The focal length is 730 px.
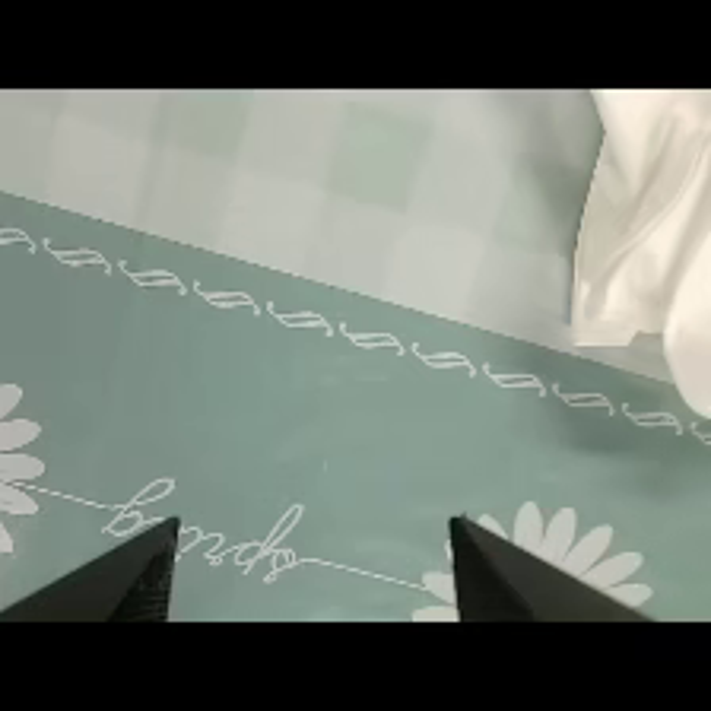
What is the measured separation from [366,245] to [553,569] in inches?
8.25

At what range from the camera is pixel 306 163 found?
0.328 m

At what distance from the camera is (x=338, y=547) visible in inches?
14.53

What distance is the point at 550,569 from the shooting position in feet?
0.518

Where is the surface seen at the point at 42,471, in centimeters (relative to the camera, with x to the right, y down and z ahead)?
(-13.2, 3.8, 36.2)

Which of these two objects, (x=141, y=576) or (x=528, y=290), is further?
(x=528, y=290)

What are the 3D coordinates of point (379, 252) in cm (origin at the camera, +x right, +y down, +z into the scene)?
(3.3, -6.6, 33.7)

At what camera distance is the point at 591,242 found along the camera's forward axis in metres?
0.336

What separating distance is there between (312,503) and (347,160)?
165mm

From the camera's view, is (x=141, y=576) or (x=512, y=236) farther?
(x=512, y=236)

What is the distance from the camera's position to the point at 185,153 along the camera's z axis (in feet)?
1.073

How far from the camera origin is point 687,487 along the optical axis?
364 millimetres

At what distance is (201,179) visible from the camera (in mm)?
330

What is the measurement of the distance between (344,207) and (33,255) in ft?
0.477

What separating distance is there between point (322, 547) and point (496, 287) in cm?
15.4

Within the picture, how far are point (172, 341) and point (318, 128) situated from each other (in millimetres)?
118

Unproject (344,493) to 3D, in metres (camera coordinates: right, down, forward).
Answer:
(0.018, 0.049, 0.363)

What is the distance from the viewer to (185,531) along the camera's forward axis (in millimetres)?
368

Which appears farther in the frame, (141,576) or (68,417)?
(68,417)

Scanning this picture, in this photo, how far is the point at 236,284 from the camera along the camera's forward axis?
1.117 ft

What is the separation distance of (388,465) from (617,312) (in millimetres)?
130
